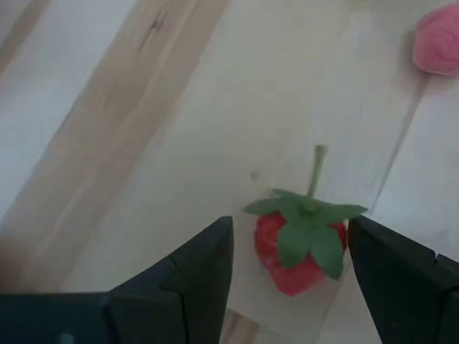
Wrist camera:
Prompt: Which direction, right or left, do you sweep the pink ball to get it farther from the gripper, as the camera sees it?
Response: right

Prompt: Sliding the pink ball toward the red toy strawberry at (x=300, y=232)? Push it right or left, as the camera sees it?
Response: left

Prompt: If the red toy strawberry at (x=300, y=232) swapped spots with whatever lies at the centre of the frame, would the centre item head right or left?
Response: right

